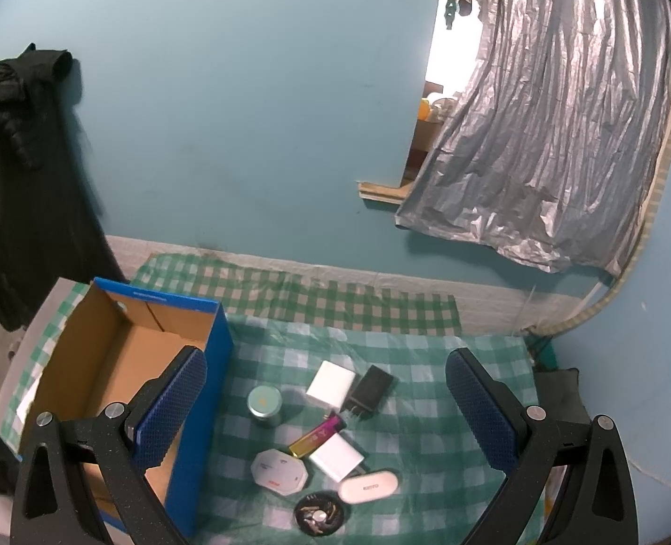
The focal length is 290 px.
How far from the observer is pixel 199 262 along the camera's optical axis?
0.940m

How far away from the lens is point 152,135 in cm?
62.9

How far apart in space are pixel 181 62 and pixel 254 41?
0.635 ft

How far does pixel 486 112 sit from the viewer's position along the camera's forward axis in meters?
0.497

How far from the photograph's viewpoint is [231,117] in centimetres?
60.4

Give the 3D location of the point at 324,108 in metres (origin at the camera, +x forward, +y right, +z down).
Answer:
(0.585, -0.023, -0.371)

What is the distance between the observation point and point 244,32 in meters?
0.450

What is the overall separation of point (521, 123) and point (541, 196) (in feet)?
0.653

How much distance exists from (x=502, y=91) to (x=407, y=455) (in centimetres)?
69.8

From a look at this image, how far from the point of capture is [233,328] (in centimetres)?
43.3

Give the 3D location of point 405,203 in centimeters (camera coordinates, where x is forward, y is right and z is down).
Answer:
(66.2, 16.7, -16.3)

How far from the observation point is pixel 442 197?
663 millimetres

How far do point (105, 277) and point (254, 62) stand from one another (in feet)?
3.443

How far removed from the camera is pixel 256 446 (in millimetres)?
317

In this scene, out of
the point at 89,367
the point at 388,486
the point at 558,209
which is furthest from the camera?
the point at 558,209

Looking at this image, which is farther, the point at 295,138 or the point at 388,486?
the point at 295,138

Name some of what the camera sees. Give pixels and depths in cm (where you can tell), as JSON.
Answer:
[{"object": "crinkled silver sheet", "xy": [540, 143], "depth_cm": 51.9}, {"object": "green-and-white checked cloth", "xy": [432, 388], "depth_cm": 40.1}, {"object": "teal wall", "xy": [244, 129], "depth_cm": 62.8}, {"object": "black jacket", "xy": [4, 167]}]
